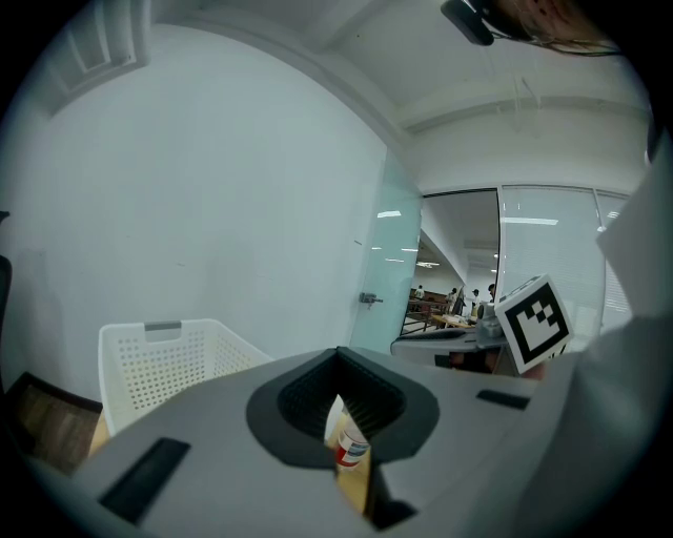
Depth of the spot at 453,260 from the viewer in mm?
3828 millimetres

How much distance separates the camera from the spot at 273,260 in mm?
821 millimetres

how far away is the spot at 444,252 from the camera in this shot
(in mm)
3226 millimetres

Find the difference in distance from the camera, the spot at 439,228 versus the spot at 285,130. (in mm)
2101 millimetres

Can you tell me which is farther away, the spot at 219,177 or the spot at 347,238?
the spot at 347,238

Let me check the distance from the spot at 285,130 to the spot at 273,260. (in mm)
768 millimetres

